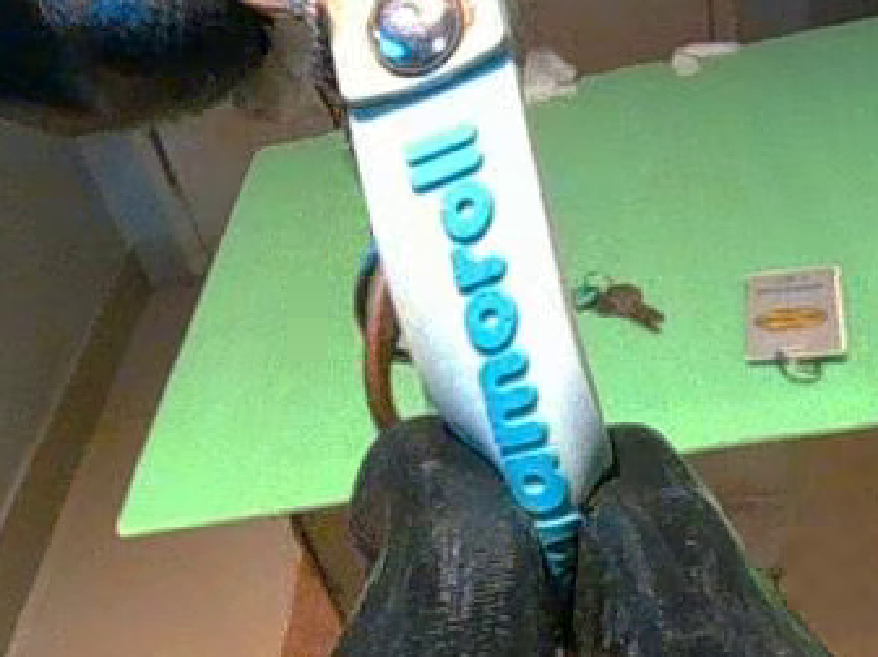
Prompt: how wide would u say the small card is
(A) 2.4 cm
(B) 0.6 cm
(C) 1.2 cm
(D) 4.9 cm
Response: (D)

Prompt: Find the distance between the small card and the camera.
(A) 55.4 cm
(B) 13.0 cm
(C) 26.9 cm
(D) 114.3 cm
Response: (A)

